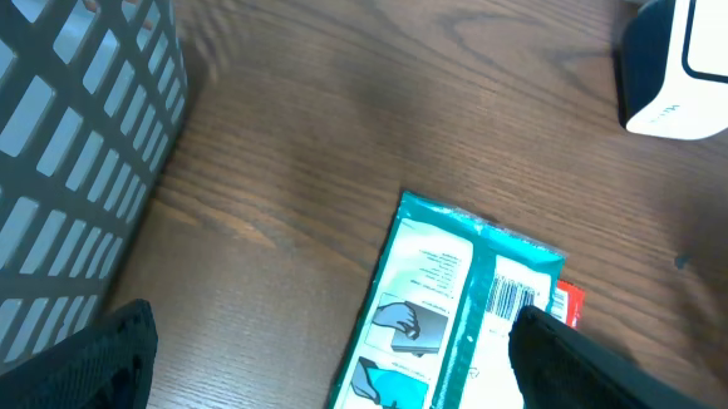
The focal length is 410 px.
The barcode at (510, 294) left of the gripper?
no
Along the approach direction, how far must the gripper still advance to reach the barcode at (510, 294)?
Around 16.8 centimetres to go.
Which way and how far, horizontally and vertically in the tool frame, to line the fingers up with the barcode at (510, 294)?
Move 12.9 centimetres right and 13.7 centimetres down.
